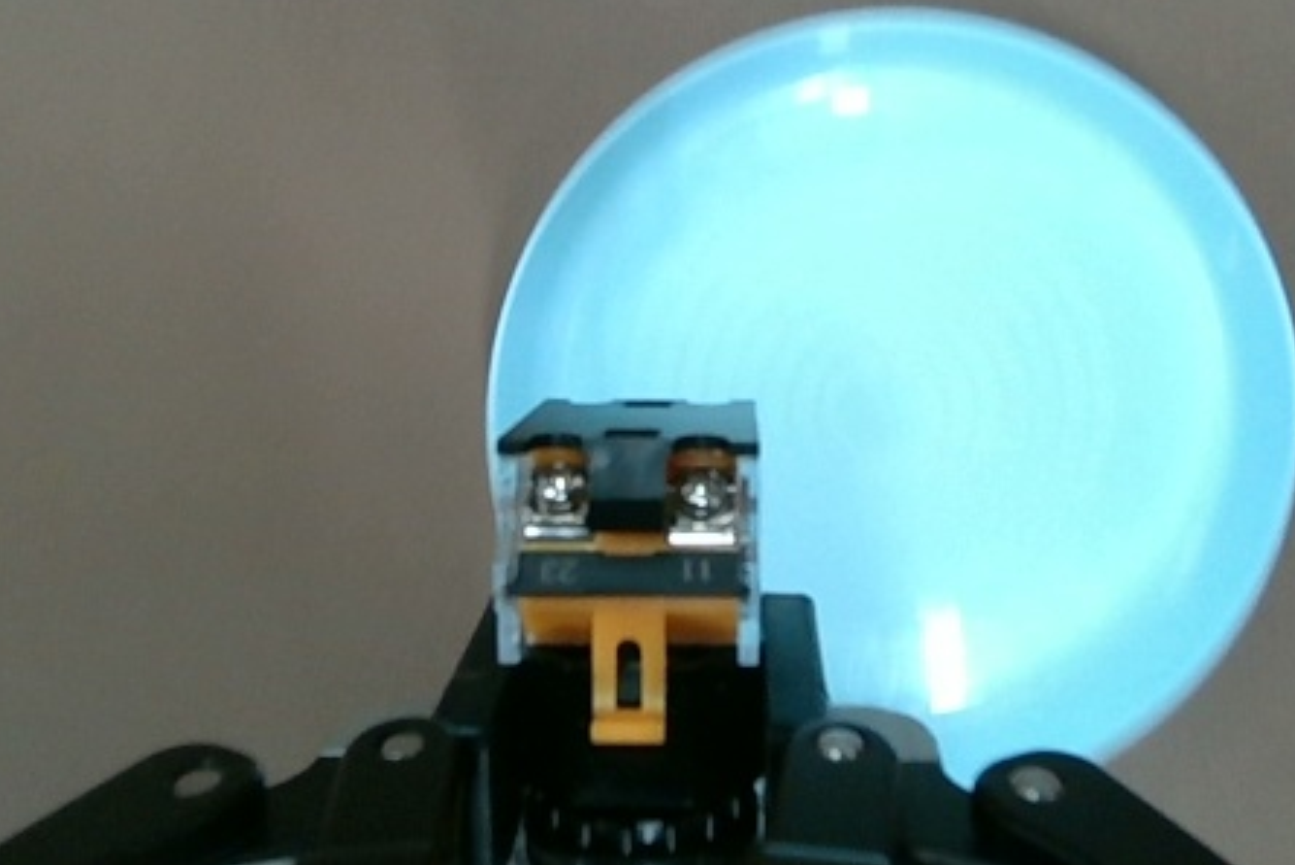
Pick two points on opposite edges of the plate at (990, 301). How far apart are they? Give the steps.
Real span ≈ 18.3 cm
Edge pixels: (623, 117), (1255, 599)
Span in the image = √((1255 − 623)² + (599 − 117)²) = 795 px
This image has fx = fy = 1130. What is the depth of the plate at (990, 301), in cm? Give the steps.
Depth = focal length × real span ÷ span in the image = 1130 × 18.3 ÷ 795 = 26.0 cm
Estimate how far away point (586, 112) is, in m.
0.270
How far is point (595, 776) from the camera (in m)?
0.127
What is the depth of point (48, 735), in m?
0.291
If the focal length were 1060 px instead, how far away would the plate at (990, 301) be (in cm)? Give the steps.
Depth = focal length × real span ÷ span in the image = 1060 × 18.3 ÷ 795 = 24.4 cm
